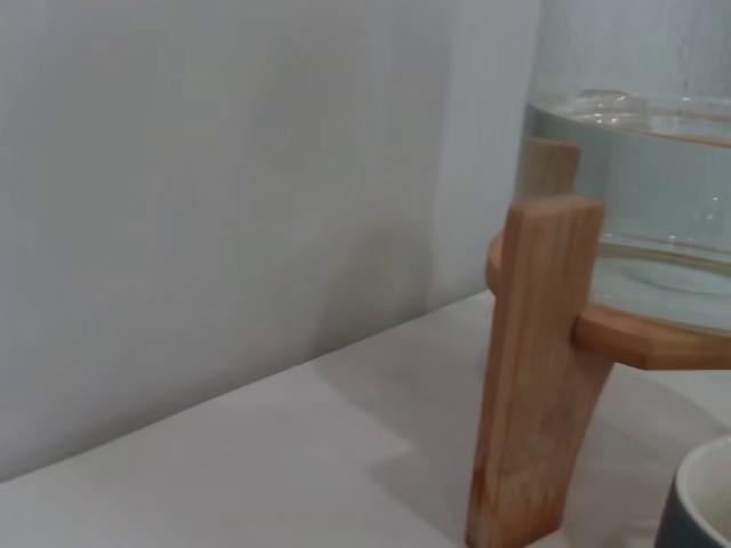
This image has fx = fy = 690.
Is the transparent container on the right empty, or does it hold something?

The transparent container is partly filled with a clear liquid.

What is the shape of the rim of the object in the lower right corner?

Rounded, curved rim

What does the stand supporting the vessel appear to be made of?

Light brown wood

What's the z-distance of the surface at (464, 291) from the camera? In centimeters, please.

roughly 52.3cm

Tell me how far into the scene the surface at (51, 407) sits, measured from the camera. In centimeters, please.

roughly 32.0cm

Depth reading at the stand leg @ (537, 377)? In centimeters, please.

roughly 24.5cm

